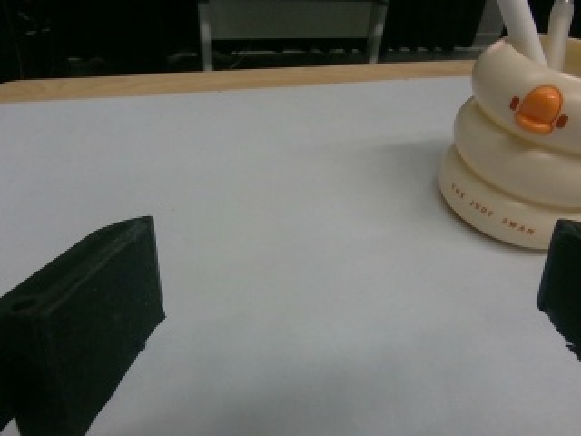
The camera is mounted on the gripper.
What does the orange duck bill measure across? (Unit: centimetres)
1.7 cm
